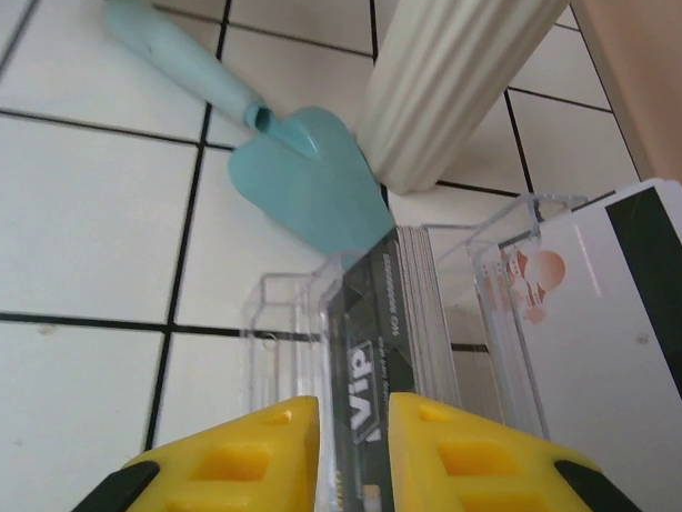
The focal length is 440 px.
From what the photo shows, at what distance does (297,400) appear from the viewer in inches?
3.44

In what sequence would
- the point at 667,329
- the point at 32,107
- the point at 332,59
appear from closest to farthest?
the point at 667,329 → the point at 32,107 → the point at 332,59

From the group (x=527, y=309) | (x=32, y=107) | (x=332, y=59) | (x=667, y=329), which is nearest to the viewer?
(x=667, y=329)

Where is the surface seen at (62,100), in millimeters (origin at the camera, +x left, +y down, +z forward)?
(139, -78, 219)

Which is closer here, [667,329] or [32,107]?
[667,329]

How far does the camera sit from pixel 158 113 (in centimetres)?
23.0

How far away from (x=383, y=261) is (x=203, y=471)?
85 mm

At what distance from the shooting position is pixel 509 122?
0.992 feet

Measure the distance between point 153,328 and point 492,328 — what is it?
13.3cm

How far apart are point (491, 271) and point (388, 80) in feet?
0.348

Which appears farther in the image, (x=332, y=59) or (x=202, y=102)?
(x=332, y=59)

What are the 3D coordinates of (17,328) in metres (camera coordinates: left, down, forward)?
(0.124, 0.028, 0.168)

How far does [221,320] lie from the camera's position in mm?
190

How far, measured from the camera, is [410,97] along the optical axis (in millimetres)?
193

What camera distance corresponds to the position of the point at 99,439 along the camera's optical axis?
15.8 centimetres

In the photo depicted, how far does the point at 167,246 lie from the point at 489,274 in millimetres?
139

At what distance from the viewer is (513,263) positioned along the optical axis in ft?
0.452

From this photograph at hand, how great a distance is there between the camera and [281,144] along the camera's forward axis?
0.681ft

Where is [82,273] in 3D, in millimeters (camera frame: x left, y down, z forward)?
(108, 7, 184)

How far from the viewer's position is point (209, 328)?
0.187m

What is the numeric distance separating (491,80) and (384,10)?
0.618ft

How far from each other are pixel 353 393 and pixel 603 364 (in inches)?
2.83

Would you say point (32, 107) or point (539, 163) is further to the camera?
point (539, 163)
